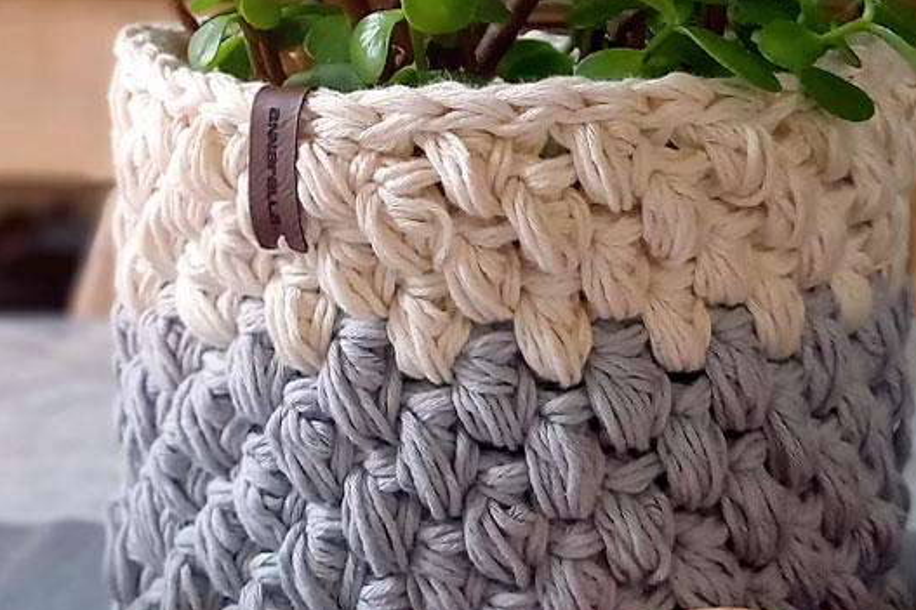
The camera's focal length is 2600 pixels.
What distance separates the surface at [383, 152] from the camera, in cm? Reply in plain English.
Around 48.7 cm.
distance from camera to the leather label tag, in cm? Reply in plain English.
Somewhere near 49.0 cm.
I want to know how far the surface at [456, 313] is from the camera. Answer in cm. Reply in plain English.
Close to 48.8 cm.
I'm wondering how far the leather label tag at pixel [277, 165] is from the surface at [456, 313]. Answer in cm. Reply in plain English.
I get 4.4 cm.
